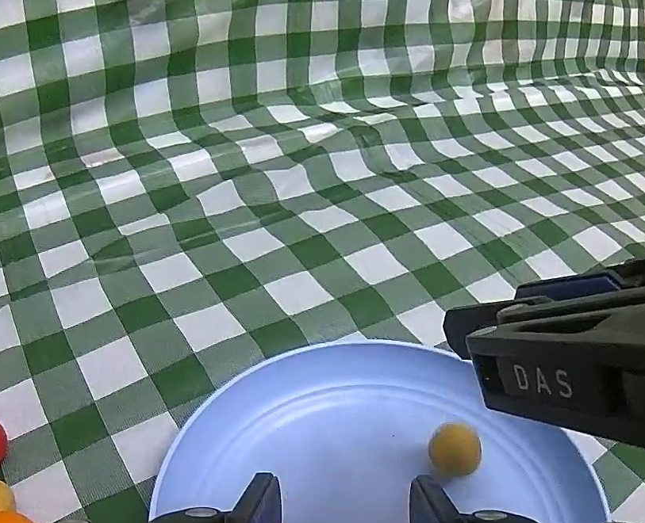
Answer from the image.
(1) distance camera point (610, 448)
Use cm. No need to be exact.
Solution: 29 centimetres
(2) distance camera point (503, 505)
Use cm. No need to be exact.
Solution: 26 centimetres
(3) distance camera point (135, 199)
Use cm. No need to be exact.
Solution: 44 centimetres
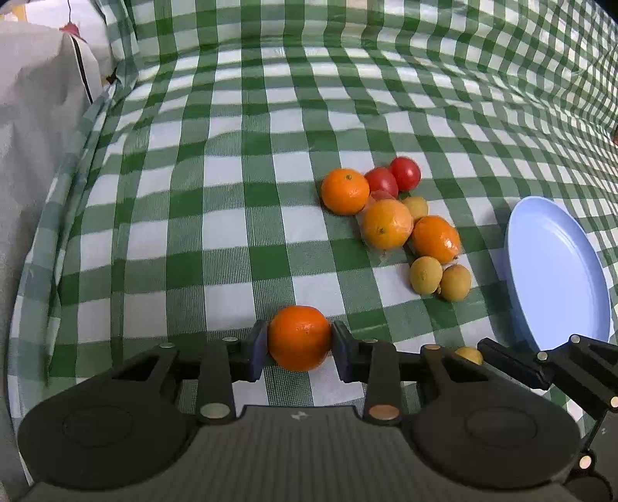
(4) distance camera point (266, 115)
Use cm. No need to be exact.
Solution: 27 centimetres
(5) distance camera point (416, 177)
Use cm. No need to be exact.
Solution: 24 centimetres
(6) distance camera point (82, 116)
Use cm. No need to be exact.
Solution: 23 centimetres
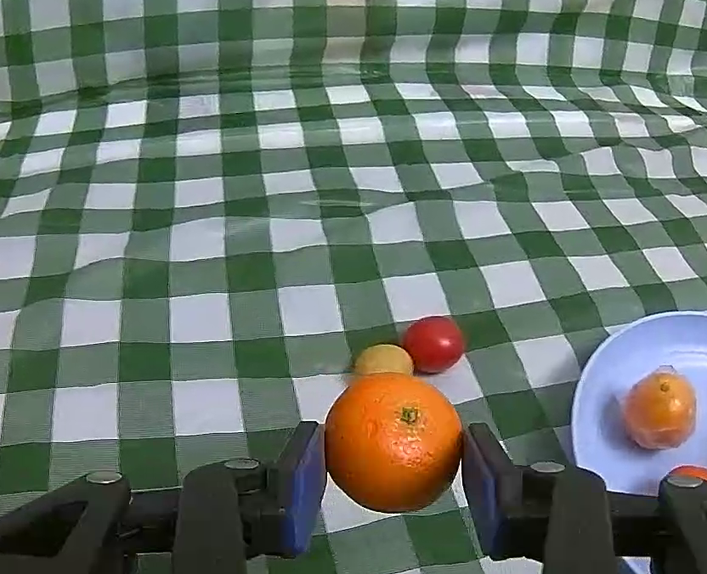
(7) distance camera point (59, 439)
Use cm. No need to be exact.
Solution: 27 centimetres
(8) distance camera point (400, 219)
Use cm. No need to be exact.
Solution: 41 centimetres
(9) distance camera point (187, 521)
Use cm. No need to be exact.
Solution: 8 centimetres
